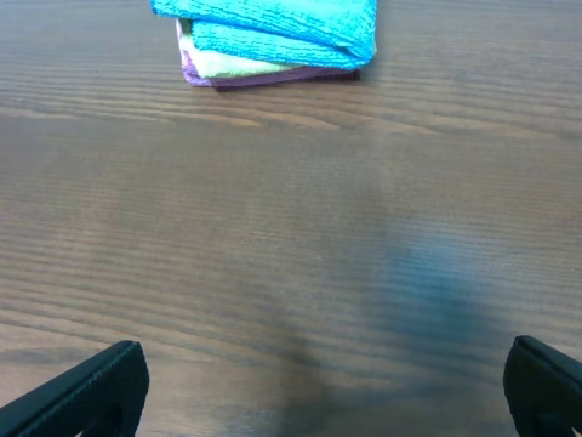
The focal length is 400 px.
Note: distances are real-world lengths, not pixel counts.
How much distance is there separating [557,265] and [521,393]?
6.69 inches

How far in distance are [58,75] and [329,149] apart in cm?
27.1

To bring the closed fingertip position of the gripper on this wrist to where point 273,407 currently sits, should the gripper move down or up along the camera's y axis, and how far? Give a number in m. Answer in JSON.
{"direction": "down", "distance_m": 0.055}

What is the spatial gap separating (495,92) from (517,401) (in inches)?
11.44

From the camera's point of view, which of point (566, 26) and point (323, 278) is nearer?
point (323, 278)

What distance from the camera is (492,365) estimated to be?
0.19m

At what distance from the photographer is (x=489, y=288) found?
8.24 inches

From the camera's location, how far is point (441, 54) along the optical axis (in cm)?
34.5

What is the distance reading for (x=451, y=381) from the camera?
18.4cm

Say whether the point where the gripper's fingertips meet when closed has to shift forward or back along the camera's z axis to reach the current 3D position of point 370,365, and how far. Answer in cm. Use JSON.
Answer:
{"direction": "forward", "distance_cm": 9.7}

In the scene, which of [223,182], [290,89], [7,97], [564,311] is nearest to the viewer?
[564,311]

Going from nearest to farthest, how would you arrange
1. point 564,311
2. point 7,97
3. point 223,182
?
point 564,311
point 223,182
point 7,97

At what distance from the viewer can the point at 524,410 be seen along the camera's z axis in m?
0.08

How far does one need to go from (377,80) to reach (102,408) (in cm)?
31.1

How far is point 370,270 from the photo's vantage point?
224mm

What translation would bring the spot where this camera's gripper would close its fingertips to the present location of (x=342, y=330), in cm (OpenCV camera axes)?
(2.2, 2.5, 11.0)

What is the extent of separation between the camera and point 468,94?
30.8 centimetres

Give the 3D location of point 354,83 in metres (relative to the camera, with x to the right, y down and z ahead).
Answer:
(0.054, -0.114, 0.330)

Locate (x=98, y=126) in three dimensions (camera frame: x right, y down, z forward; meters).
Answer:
(-0.153, -0.073, 0.325)

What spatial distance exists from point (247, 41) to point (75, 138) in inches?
6.09

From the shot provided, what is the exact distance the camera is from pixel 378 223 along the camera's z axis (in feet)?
0.79

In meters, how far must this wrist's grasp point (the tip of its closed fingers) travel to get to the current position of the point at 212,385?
0.12

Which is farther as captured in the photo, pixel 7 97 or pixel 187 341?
pixel 7 97

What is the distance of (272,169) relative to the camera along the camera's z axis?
0.28 meters

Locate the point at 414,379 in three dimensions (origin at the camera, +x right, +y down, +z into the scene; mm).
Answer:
(60, 78, 186)

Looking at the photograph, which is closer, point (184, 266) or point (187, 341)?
point (187, 341)

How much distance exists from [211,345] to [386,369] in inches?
3.55
